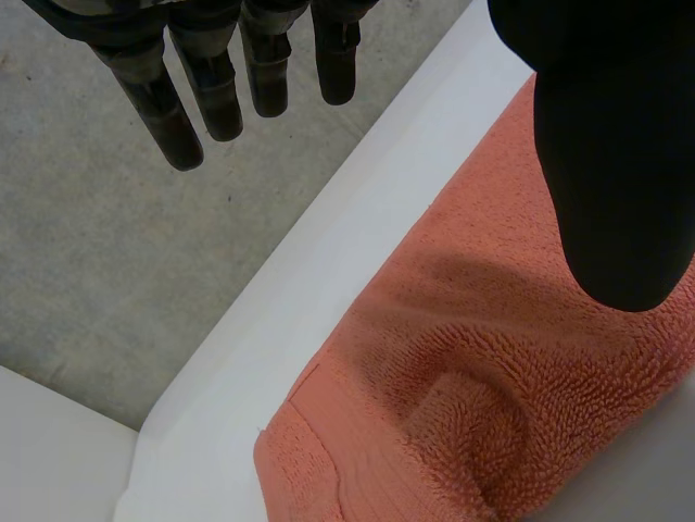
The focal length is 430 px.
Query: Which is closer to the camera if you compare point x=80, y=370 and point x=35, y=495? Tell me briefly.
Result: Should be point x=35, y=495.
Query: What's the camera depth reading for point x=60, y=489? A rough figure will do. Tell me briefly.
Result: Somewhere near 44 cm.
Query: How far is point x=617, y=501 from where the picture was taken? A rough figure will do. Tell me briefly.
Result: That's 13 cm.
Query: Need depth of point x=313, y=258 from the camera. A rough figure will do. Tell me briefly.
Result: Roughly 48 cm from the viewpoint.
